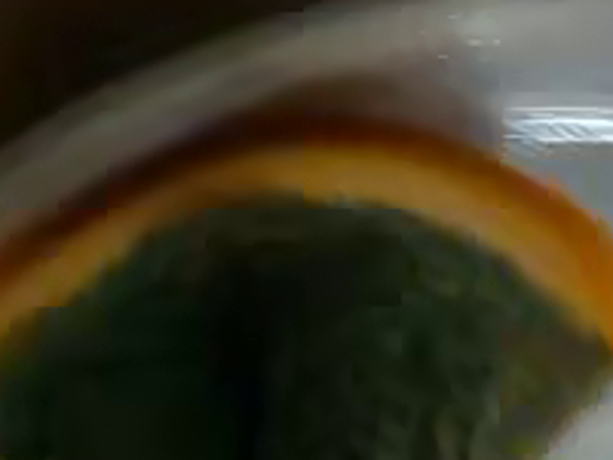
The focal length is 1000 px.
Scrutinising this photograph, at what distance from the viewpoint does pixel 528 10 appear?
10.1cm

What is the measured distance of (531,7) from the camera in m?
0.101

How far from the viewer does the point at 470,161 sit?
0.332 ft

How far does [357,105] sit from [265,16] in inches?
0.50

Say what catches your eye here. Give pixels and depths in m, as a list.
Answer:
- orange-and-green sponge [289, 341]: 0.084 m

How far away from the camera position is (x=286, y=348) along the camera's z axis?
8.4 centimetres

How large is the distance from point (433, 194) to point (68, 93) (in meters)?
0.036

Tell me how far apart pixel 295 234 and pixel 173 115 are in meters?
0.018

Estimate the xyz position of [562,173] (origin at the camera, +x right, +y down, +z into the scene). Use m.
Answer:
(0.027, -0.006, 0.106)

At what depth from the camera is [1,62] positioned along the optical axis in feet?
0.302

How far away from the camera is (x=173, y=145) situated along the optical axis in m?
0.096

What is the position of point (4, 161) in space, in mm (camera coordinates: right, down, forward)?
(-29, -7, 94)

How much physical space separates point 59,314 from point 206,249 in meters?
0.015

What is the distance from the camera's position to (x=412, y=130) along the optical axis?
0.100 meters

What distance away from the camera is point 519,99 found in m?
0.103
